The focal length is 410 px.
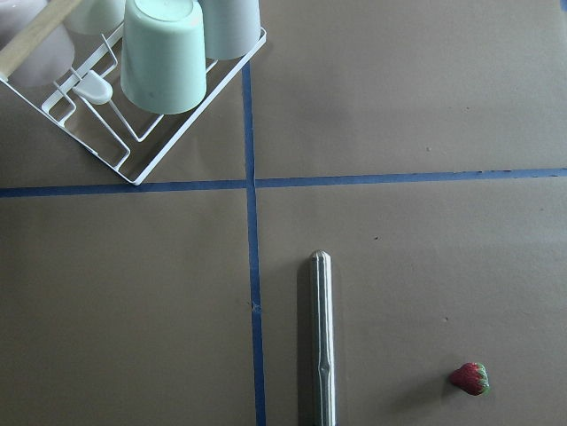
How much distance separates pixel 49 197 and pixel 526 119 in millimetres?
546

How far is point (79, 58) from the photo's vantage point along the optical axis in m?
0.454

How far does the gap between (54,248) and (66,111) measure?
147mm

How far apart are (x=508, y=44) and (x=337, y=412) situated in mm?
471

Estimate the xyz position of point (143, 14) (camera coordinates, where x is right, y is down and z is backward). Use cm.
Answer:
(-10.3, -14.7, -30.2)

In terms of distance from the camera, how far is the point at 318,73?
476 mm

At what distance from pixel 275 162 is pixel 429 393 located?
0.970 ft

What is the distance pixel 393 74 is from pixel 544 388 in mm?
386

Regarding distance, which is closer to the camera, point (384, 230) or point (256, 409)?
point (256, 409)

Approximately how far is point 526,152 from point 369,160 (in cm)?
18.8

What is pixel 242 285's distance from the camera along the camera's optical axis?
437 millimetres

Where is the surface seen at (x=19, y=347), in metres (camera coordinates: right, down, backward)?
(-0.265, 0.132, -0.411)

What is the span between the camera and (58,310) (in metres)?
0.419

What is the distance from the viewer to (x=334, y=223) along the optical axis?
0.453m

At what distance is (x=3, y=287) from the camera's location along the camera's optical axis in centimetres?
41.9

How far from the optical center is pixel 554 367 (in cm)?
44.8

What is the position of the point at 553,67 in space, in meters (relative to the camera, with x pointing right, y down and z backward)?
(0.328, -0.180, -0.499)

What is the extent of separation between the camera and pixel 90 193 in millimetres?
439

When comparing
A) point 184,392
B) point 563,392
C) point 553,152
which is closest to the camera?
point 184,392

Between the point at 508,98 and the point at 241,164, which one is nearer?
the point at 241,164

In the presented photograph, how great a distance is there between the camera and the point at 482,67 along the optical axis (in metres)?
0.492

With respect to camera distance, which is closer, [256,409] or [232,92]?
[256,409]

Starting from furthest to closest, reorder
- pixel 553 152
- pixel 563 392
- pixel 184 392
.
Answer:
pixel 553 152, pixel 563 392, pixel 184 392
